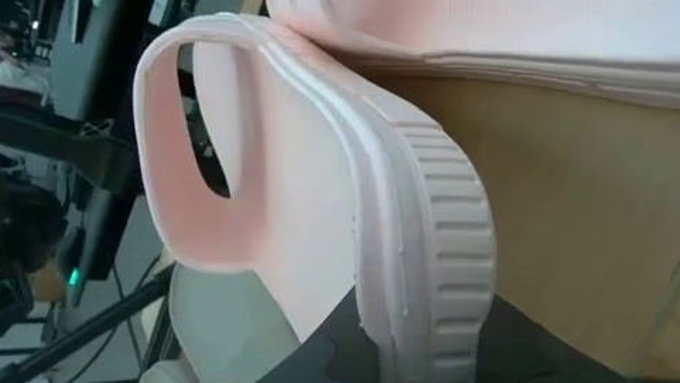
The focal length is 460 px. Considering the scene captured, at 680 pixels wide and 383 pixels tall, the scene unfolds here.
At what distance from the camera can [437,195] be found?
0.09 m

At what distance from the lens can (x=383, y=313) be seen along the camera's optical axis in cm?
8.1

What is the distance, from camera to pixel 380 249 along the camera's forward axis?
0.09 m

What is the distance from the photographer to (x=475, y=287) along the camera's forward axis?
82mm

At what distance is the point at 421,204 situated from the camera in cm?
8.7

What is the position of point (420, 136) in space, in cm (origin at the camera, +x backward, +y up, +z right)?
(-9.8, 1.2, 1.7)

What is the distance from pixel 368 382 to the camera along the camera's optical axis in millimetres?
62

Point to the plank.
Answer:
[618,205]

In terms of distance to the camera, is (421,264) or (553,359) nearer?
(553,359)

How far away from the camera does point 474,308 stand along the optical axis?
8.0 centimetres

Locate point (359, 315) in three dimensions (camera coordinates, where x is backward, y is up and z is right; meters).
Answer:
(-0.078, -0.021, 0.004)

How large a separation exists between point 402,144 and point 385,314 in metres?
0.04

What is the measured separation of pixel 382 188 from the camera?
89 mm

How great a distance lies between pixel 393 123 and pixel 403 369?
0.170 ft

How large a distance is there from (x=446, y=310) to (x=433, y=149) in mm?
33

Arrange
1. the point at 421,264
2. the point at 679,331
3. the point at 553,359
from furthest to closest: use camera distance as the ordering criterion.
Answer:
the point at 679,331 > the point at 421,264 > the point at 553,359

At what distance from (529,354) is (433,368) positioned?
0.02 meters

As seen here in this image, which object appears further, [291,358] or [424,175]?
[424,175]
